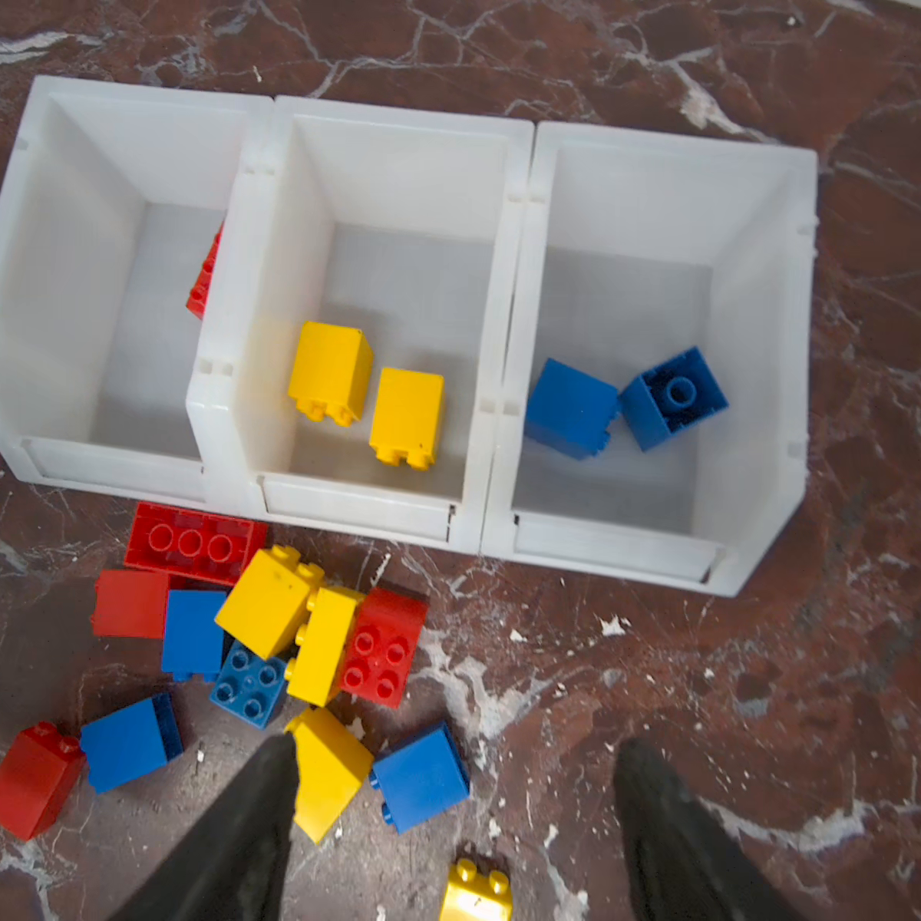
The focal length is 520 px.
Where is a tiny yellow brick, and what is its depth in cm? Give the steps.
Location: (409, 394)
Edge pixels: (375, 413), (440, 424)
Apparent span = sqrt((440 - 375)^2 + (424 - 413)^2) = 66 px
Actual span: about 3.3 cm
Depth = focal length * actual span / apparent span = 520 * 3.3 / 66 = 26.0 cm
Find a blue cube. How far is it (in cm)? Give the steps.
Location: (419, 778)
Edge pixels: (384, 796), (460, 758)
Apparent span = sqrt((460 - 384)^2 + (796 - 758)^2) = 85 px
Actual span: about 4.0 cm
Depth = focal length * actual span / apparent span = 520 * 4.0 / 85 = 24.5 cm
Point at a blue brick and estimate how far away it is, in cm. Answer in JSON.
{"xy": [127, 743], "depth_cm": 26.0}
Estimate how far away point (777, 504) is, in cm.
20.6
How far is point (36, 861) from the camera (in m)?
0.269
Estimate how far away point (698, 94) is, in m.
0.317
